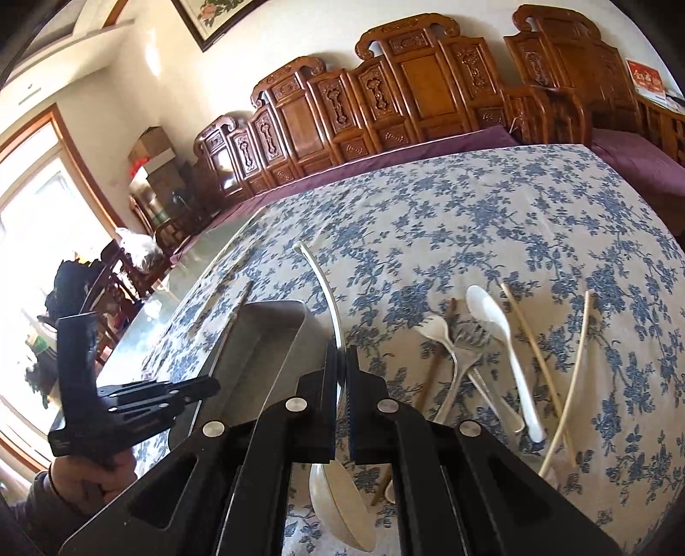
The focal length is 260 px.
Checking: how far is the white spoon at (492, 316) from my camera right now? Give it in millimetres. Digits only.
215
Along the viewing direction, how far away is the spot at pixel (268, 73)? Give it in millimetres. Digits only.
1114
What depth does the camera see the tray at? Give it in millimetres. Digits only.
338
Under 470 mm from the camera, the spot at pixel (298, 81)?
No.
